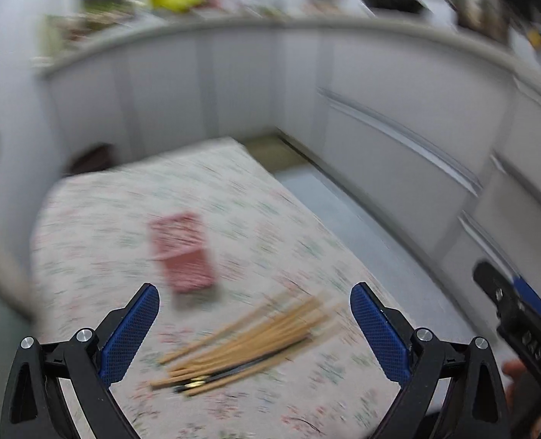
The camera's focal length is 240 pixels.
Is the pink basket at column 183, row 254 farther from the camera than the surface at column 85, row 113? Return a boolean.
false
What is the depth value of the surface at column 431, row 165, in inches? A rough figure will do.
Around 23 in.
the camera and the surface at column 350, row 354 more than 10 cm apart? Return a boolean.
true
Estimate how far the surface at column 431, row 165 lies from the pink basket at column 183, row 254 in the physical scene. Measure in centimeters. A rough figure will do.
That's roughly 70 cm.
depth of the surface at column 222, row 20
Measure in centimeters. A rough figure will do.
79 cm, roughly.
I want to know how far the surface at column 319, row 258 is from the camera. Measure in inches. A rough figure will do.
16 in, roughly.
